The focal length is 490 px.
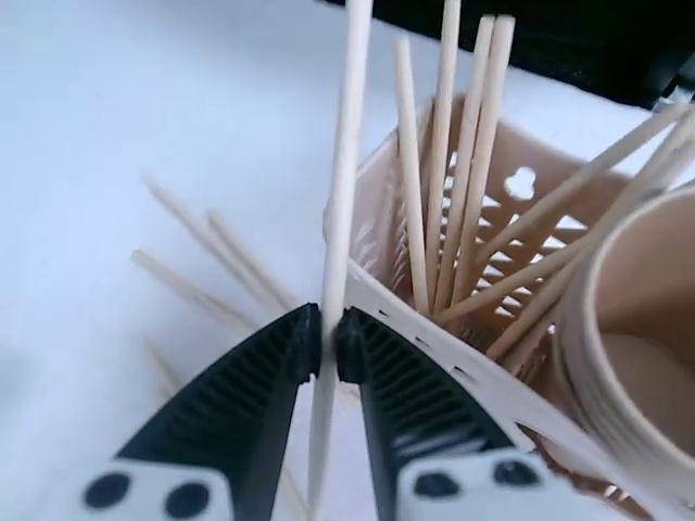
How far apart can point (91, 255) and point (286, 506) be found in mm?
211

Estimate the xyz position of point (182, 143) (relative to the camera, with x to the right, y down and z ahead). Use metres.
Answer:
(-0.135, -0.090, 0.379)

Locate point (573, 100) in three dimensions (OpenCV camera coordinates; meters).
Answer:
(0.169, -0.126, 0.384)

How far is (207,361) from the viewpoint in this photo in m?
0.299

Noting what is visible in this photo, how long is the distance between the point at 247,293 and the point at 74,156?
18.7cm

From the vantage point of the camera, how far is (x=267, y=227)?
342mm

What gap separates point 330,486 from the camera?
0.265 m

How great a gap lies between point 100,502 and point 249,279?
0.256m

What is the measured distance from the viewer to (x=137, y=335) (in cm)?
30.9

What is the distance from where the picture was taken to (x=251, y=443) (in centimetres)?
8.8

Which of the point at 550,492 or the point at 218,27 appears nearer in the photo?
the point at 550,492

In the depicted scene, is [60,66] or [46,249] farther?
[60,66]

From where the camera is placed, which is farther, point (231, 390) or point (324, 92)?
point (324, 92)

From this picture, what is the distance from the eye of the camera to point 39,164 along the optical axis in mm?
376

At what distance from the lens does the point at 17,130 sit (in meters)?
0.392

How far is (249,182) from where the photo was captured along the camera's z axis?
35.9cm

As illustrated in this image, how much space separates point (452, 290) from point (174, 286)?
182 millimetres
